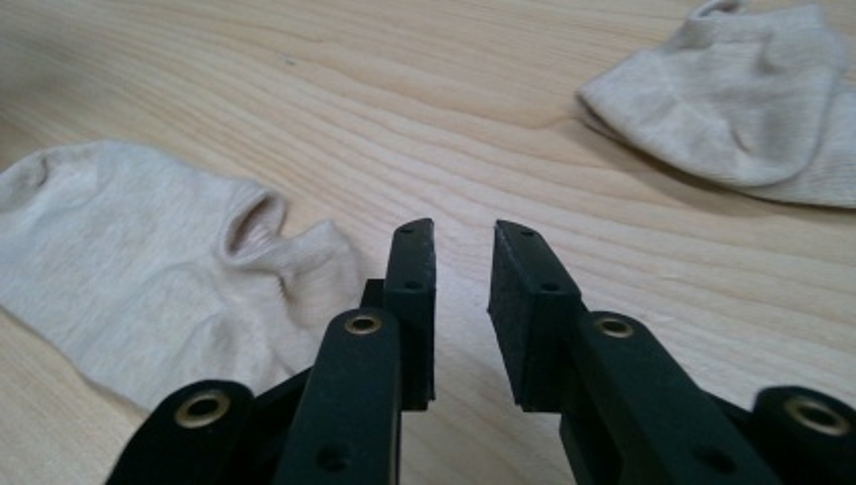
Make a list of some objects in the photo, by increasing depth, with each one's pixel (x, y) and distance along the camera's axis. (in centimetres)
beige sock: [762, 106]; 14.3 cm
beige sock: [154, 273]; 15.7 cm

